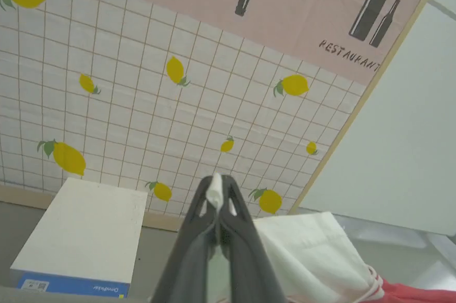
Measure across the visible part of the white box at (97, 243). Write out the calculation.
Actual size ~ 22.7 cm
Opposite edges: (33, 230), (136, 251)
Size in the image = sqrt((136 - 33)**2 + (251 - 230)**2) = 105 px
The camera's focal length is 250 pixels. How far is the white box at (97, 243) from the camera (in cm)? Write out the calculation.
Distance = focal length * actual size / size in the image = 250 * 22.7 / 105 = 54.0 cm
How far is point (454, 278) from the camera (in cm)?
114.4
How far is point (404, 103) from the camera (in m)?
0.859
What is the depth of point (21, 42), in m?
0.508
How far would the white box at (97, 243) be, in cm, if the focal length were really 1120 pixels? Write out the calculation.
Distance = focal length * actual size / size in the image = 1120 * 22.7 / 105 = 242.1 cm
